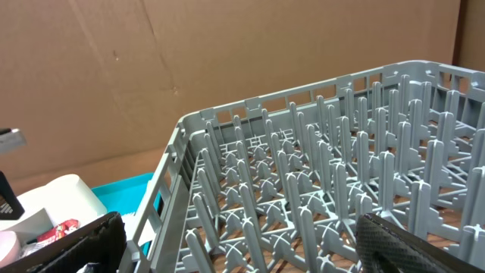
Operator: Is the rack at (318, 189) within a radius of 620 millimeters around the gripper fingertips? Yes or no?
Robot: yes
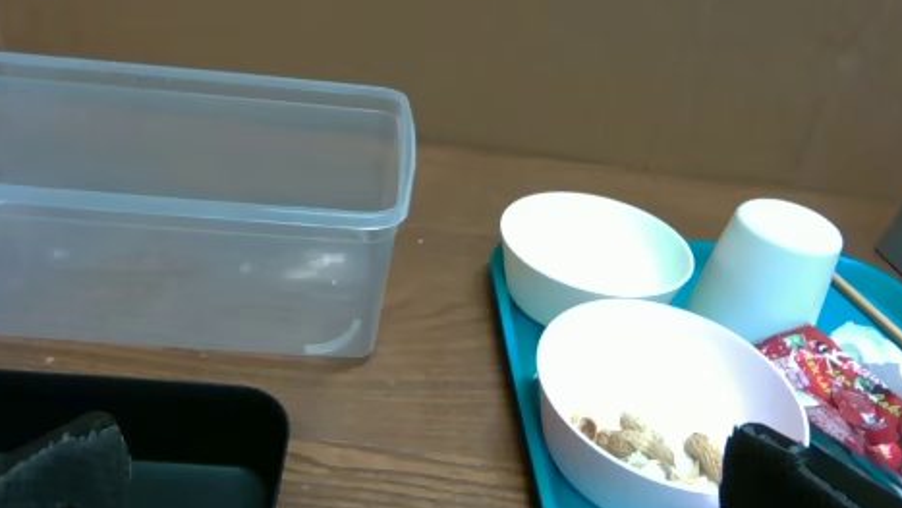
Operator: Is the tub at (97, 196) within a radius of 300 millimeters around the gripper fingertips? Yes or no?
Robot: yes
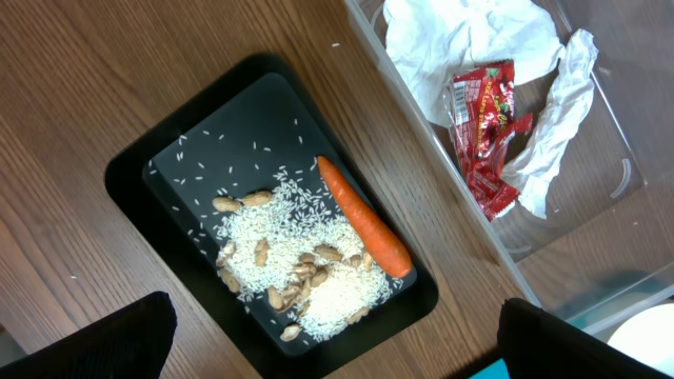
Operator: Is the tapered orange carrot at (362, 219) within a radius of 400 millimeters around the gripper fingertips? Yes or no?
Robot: yes
